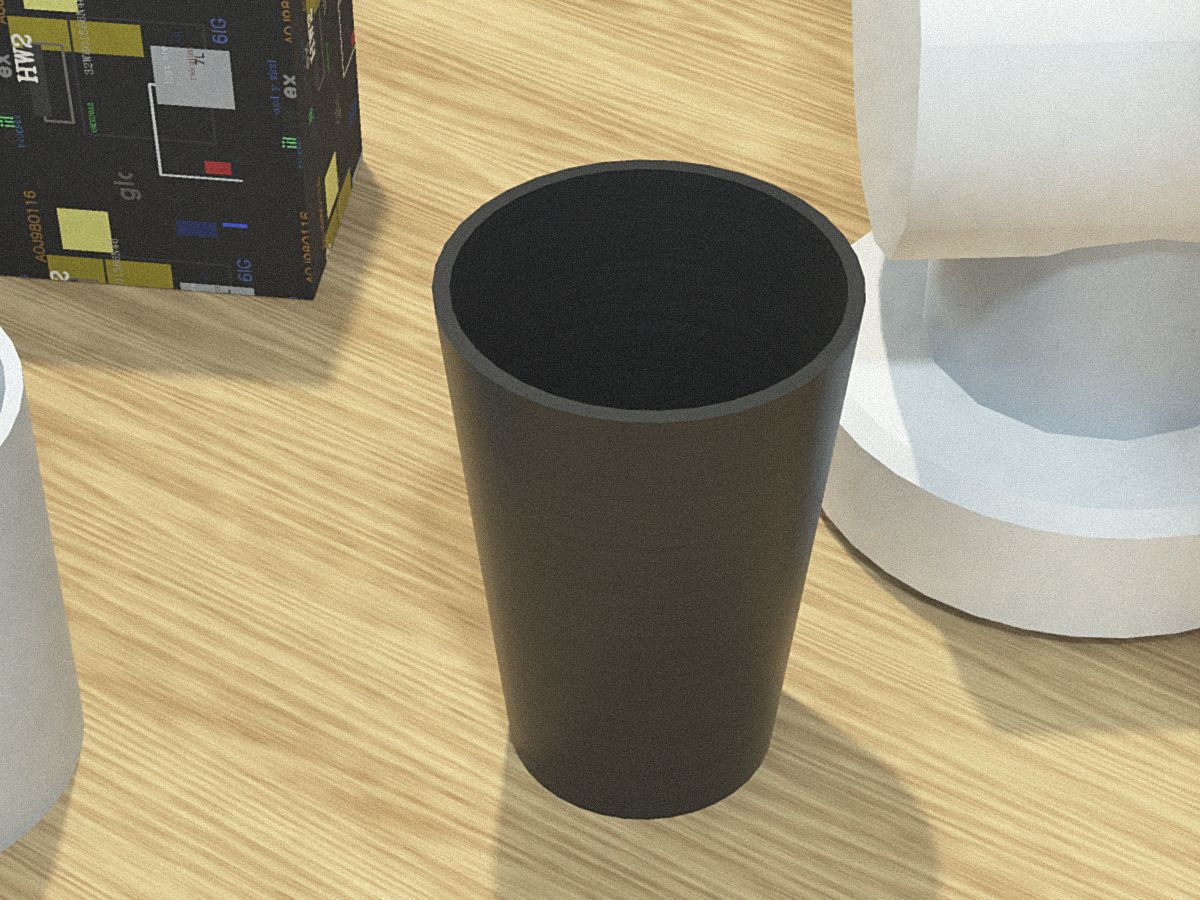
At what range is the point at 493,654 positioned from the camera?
0.537 meters

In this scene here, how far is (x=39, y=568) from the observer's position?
48.0 cm

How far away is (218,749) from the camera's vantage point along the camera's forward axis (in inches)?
20.38

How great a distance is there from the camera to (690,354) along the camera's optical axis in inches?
19.69

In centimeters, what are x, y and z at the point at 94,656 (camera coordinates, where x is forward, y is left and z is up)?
(53.7, 10.2, -4.2)

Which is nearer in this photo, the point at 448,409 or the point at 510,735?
the point at 510,735

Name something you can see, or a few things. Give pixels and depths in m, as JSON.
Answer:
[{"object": "cup", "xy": [645, 508], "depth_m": 0.440}]

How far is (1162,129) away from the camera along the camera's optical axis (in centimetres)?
47.3

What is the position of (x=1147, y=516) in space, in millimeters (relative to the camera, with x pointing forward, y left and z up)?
(518, -106, -13)

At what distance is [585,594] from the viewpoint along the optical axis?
459 millimetres

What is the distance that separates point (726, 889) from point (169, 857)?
104mm

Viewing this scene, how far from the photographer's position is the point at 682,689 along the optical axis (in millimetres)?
476

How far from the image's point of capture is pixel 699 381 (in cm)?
50.3

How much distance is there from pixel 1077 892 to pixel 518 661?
111 mm

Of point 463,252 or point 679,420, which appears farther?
point 463,252

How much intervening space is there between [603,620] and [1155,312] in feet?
0.428

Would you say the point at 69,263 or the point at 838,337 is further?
the point at 69,263

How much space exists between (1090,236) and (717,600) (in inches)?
4.09
